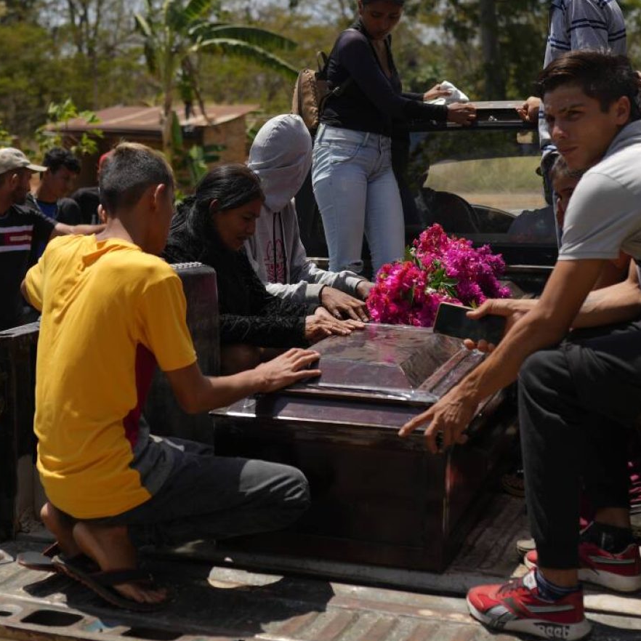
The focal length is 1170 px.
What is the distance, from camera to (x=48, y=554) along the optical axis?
3.19 m

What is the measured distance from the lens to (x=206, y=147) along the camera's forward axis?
21403mm

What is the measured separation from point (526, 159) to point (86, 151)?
10690 mm

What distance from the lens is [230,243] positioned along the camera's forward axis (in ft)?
13.5

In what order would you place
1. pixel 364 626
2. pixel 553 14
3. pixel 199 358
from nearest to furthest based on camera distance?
pixel 364 626
pixel 199 358
pixel 553 14

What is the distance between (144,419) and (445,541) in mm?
901

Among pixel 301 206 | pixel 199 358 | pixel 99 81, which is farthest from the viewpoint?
pixel 99 81

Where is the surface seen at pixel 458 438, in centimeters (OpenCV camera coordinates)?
(36, 31, 304)

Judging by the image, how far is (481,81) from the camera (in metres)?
25.6

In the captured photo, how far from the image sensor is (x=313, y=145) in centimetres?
543

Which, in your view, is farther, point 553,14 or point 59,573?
point 553,14

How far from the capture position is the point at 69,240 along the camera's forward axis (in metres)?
3.27

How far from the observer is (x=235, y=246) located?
4148 millimetres

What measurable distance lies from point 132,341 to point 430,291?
1.45m

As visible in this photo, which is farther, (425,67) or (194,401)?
(425,67)

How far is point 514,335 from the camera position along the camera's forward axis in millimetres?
2941

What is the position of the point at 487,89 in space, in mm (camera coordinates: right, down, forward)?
(3632, -5025, 25385)

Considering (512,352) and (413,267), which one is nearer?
(512,352)

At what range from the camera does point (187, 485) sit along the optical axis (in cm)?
311

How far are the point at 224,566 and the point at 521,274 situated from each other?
7.47ft

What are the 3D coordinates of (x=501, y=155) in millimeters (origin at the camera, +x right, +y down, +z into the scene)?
(837, -766, 5404)

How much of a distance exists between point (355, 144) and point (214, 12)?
23.3 m

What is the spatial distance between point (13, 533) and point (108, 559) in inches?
18.0
